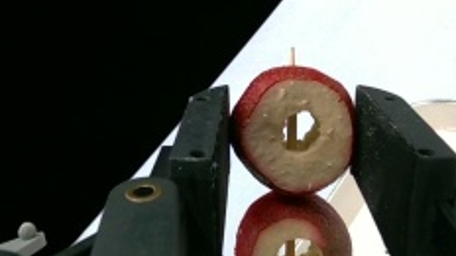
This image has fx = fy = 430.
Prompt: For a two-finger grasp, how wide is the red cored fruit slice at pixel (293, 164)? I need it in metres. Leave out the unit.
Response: 0.024

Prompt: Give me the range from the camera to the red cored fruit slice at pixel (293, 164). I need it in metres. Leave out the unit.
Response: 0.083

